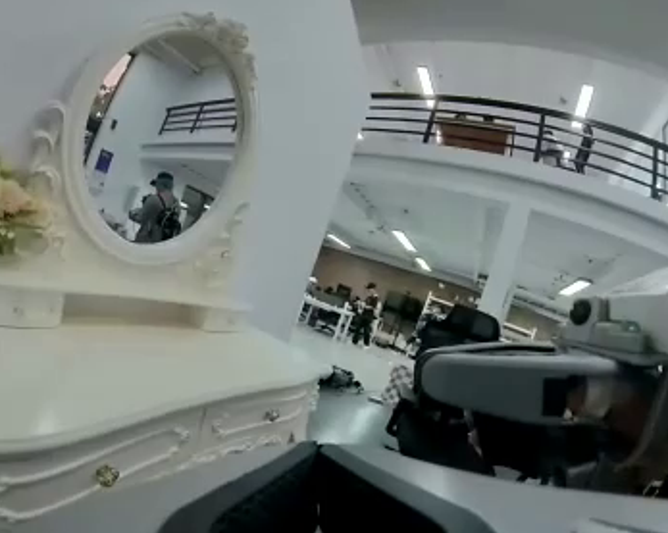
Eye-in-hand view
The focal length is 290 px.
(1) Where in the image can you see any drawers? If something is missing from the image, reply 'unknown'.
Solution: x=118, y=472
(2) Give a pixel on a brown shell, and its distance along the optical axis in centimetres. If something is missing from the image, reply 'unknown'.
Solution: unknown
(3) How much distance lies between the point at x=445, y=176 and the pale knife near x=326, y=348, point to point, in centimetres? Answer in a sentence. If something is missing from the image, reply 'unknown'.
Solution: unknown
